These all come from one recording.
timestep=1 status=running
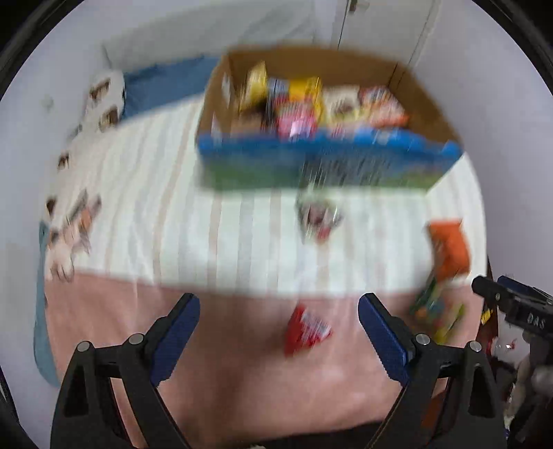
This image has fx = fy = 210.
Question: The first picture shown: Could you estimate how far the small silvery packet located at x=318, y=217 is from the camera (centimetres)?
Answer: roughly 27.2cm

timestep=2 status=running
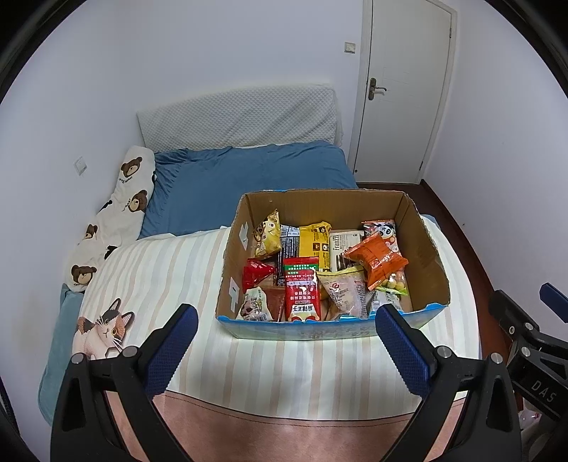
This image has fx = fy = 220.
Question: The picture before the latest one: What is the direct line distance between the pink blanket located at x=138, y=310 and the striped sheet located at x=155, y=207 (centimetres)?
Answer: roughly 14.2cm

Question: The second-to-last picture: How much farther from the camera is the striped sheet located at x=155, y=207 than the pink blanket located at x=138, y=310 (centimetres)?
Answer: roughly 4.8cm

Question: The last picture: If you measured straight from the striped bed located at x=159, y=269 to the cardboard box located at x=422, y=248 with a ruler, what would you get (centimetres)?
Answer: roughly 50.9cm

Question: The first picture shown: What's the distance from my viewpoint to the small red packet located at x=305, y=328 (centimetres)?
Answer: roughly 22.3cm

